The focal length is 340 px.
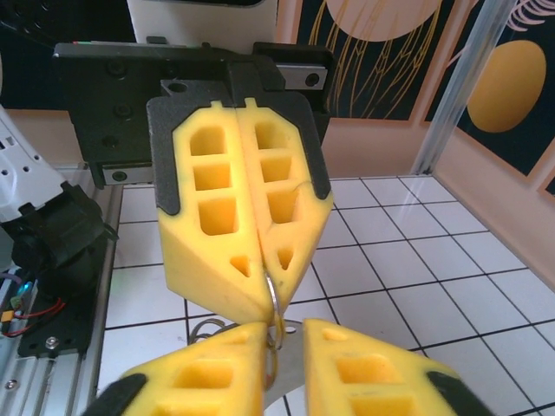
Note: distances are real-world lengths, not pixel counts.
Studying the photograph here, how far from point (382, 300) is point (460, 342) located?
115mm

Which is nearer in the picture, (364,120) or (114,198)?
(114,198)

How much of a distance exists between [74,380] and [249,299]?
38.9 centimetres

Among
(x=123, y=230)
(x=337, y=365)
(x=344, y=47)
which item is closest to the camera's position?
(x=337, y=365)

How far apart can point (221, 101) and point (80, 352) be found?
404 millimetres

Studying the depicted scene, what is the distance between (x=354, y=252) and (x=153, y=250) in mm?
329

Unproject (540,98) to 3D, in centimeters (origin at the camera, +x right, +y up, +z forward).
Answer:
(48.5, 20.9, 62.5)

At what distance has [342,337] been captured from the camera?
7.8cm

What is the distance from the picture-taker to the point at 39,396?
35.4cm

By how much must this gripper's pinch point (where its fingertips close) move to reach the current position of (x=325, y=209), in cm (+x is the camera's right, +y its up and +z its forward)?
(1.3, 3.5, 1.1)

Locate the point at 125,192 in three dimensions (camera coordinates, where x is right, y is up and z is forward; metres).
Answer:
(-0.281, 0.035, 0.630)

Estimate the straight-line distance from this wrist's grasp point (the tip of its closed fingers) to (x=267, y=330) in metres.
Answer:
0.005

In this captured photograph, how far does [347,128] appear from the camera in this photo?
0.784 metres

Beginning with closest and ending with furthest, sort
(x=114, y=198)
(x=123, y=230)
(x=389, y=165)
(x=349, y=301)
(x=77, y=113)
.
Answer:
(x=77, y=113) → (x=349, y=301) → (x=123, y=230) → (x=114, y=198) → (x=389, y=165)

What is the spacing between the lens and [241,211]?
0.096 meters

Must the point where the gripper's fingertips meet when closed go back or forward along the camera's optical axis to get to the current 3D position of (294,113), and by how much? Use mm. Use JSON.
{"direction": "forward", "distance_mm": 22}

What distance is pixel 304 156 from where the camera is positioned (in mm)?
109

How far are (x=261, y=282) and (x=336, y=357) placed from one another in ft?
0.094

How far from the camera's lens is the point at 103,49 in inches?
4.21

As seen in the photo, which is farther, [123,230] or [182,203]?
[123,230]

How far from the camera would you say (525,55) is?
2.118 feet

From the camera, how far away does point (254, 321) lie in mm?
94

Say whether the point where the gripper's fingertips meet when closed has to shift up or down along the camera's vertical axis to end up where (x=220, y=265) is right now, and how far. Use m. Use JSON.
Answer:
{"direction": "up", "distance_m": 0.020}

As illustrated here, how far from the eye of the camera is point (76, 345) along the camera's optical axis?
392 mm

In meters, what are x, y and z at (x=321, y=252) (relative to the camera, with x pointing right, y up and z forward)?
(0.074, -0.069, 0.579)

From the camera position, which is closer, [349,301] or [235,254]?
[235,254]

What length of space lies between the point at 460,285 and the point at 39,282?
60.9cm
